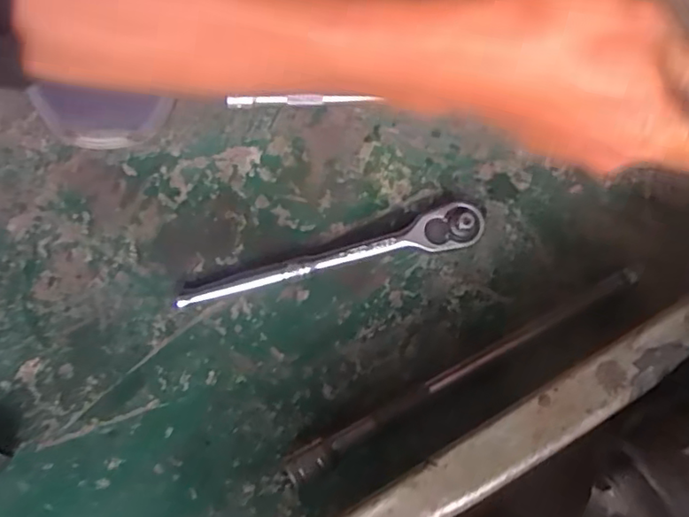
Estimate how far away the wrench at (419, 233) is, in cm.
38.3
